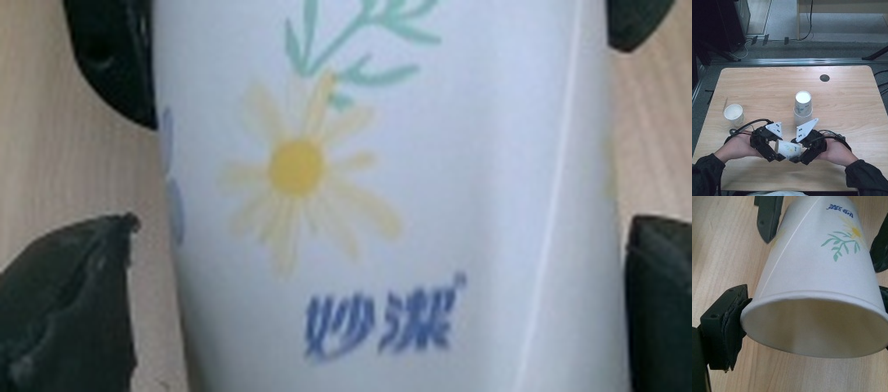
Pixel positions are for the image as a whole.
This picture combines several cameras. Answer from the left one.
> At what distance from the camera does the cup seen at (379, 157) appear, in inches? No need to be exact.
3 inches or so.
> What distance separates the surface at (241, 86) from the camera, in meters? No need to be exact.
It's roughly 0.08 meters from the lens.
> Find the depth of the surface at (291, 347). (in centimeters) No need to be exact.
Close to 8 centimeters.
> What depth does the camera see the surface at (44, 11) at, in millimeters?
It's roughly 225 millimeters from the lens.
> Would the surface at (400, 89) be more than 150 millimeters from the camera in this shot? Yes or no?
No
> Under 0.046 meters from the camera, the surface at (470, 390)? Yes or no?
No
